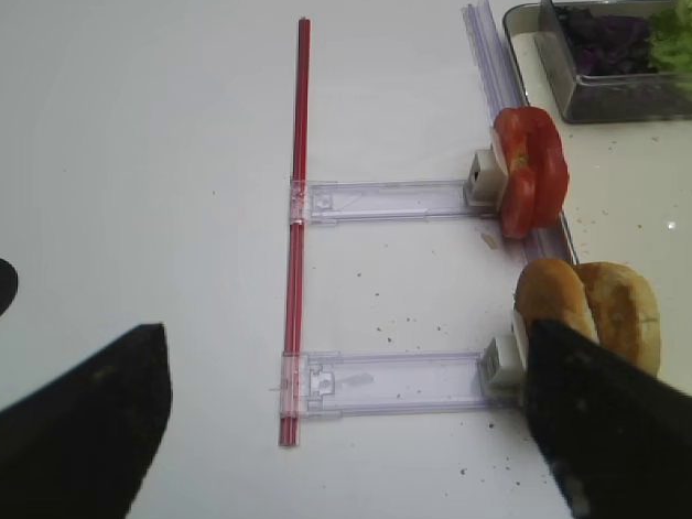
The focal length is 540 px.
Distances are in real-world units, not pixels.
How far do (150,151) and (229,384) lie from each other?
212mm

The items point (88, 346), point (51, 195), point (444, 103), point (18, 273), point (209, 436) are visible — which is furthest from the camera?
point (444, 103)

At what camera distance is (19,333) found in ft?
1.177

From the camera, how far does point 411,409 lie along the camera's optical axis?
1.069 ft

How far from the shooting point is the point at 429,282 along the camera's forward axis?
36.9 cm

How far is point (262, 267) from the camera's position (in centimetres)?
37.9

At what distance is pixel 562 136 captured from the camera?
1.418 feet

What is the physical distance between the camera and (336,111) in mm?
456

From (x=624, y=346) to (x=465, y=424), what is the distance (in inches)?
3.95

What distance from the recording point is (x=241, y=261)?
0.382m

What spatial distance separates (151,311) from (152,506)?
119mm

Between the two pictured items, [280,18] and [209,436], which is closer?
[209,436]

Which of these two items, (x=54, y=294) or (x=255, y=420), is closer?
(x=255, y=420)

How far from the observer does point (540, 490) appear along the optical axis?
30.3cm

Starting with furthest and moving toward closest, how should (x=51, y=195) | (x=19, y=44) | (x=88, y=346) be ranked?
1. (x=19, y=44)
2. (x=51, y=195)
3. (x=88, y=346)

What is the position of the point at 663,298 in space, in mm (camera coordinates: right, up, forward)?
(207, -25, 356)

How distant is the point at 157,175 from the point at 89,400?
0.365 metres

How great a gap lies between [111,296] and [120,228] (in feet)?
0.185

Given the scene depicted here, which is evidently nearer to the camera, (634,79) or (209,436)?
(209,436)

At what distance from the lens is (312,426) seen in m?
0.323

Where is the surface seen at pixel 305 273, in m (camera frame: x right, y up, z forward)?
(-0.028, -0.010, 0.375)

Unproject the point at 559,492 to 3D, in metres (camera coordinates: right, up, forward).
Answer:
(0.116, -0.126, 0.302)

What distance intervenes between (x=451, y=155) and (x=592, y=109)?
4.59 inches
